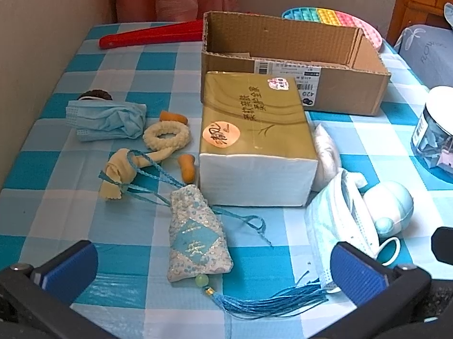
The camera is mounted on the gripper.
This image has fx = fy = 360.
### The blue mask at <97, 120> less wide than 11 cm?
Yes.

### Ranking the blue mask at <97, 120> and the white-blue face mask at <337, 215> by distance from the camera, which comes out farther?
The blue mask.

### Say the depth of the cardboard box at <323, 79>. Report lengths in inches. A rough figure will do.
The depth is 15 in.

